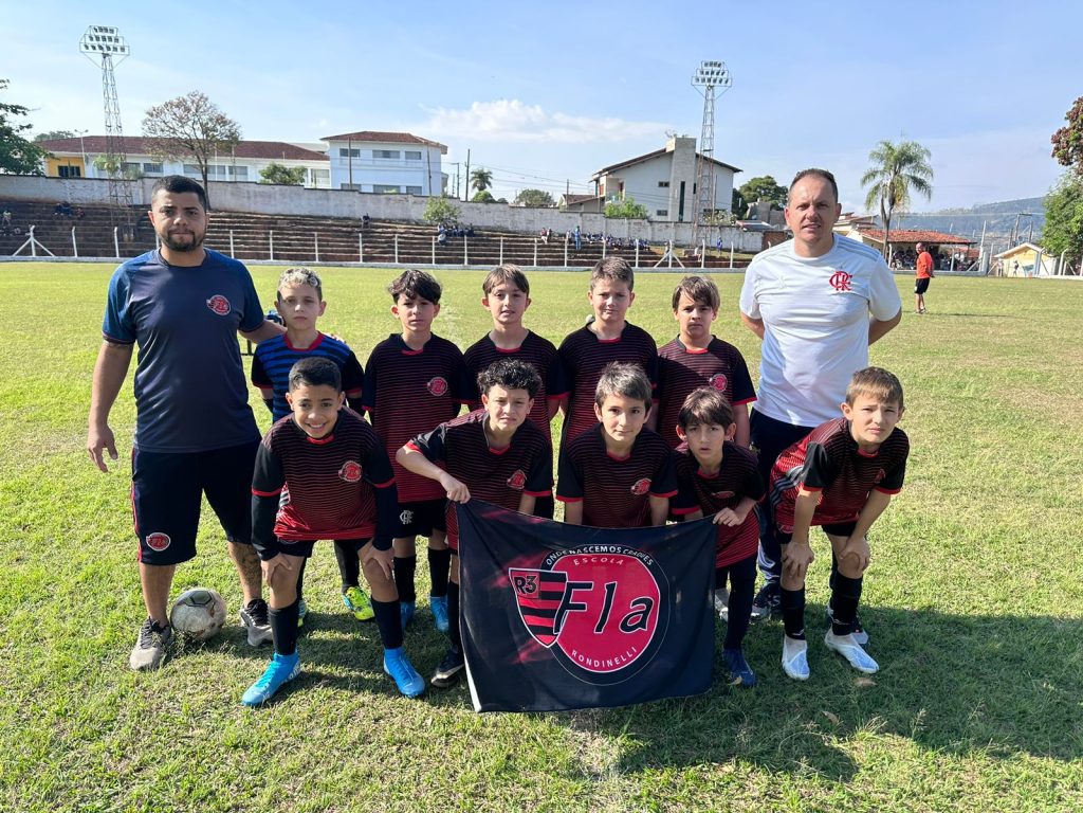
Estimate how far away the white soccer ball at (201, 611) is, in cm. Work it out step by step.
Opposite edges: (169, 614), (226, 614)
Actual size ≈ 31.5 cm
Apparent size = 226 - 169 = 57 px
Focal length ≈ 670 px
Distance = focal length · actual size / apparent size = 670 · 31.5 / 57 = 370.3 cm
